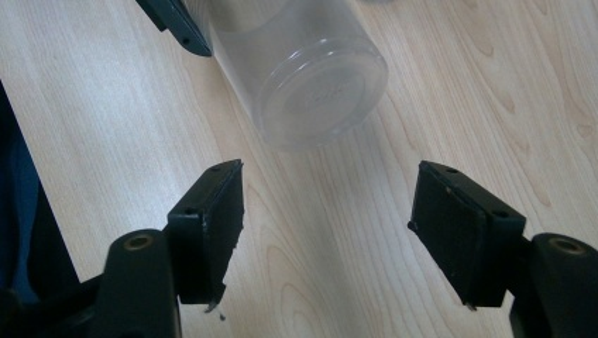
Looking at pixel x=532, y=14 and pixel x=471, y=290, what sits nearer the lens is pixel x=471, y=290.
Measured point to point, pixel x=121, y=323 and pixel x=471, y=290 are 73 mm apart.
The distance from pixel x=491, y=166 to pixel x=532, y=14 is 137 mm.
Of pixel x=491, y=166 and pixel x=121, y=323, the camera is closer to pixel x=121, y=323.
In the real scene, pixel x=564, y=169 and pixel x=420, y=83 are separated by 146 mm, point to point.
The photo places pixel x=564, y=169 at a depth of 258 mm.
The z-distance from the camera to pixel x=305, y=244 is 225 mm.
